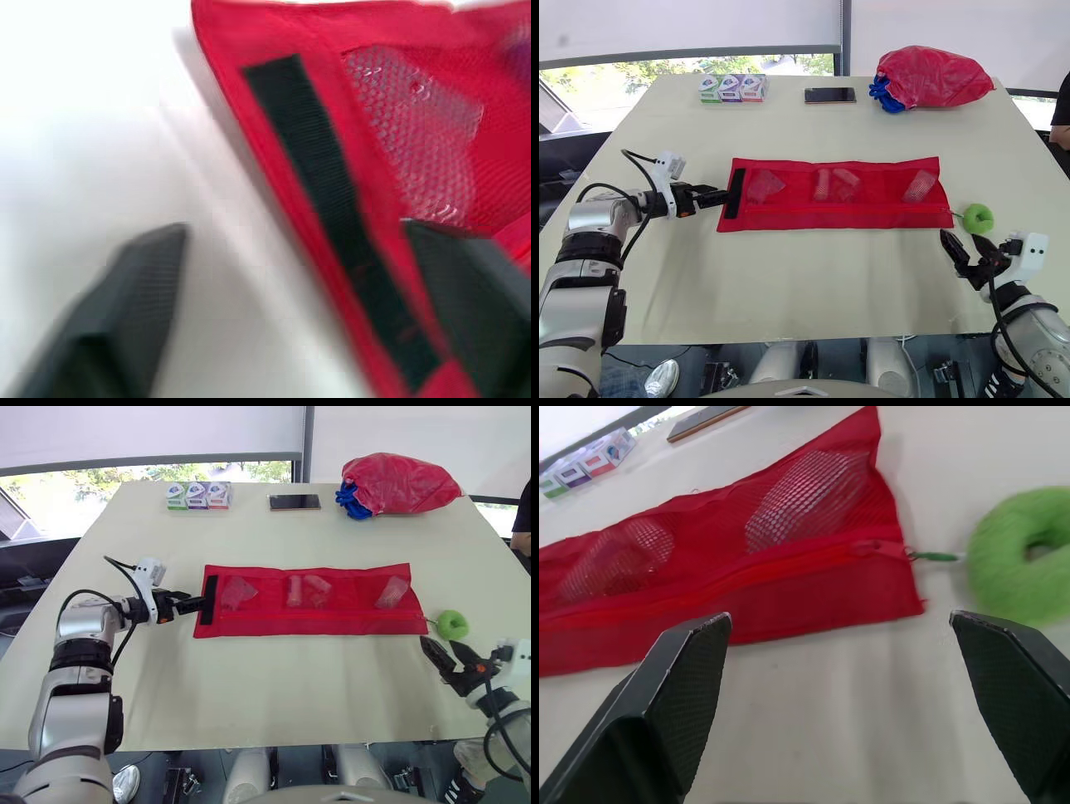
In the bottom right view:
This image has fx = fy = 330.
### Under 10 cm from the camera, the spot at [643, 526]? Yes or no?
No

### What's the camera's distance to the spot at [873, 585]?
15.7 cm

### Less than 20 cm between the lens and the spot at [875, 625]? Yes or no?
Yes

